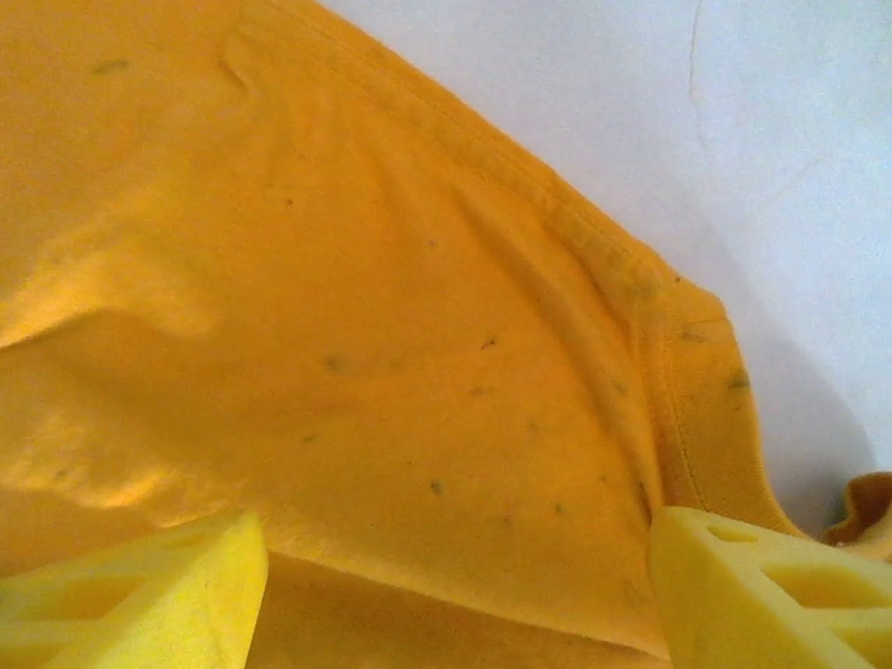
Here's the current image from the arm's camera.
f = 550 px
**Question:** Going 4 centimeters along the direction the fingers point: short of the yellow cloth @ (x=301, y=298) still?
**Answer:** yes

**Question:** What's the sideways correction so the jaws line up with the yellow cloth @ (x=301, y=298)?
**Answer:** left by 3.9 centimeters

**Question:** Up or down in the image to point at the yellow cloth @ (x=301, y=298)?
**Answer:** up

